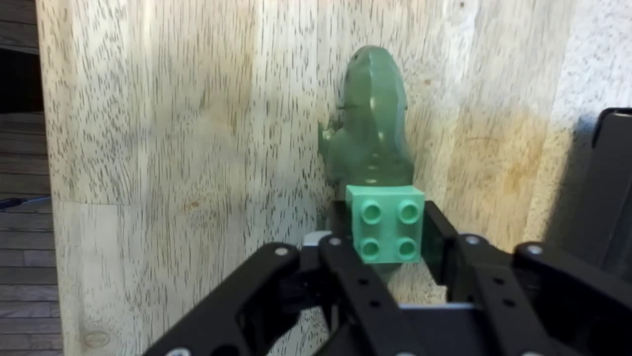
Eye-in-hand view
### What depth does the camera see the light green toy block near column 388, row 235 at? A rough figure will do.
155 millimeters

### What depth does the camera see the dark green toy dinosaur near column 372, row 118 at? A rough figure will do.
166 millimeters

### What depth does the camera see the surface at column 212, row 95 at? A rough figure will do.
200 millimeters

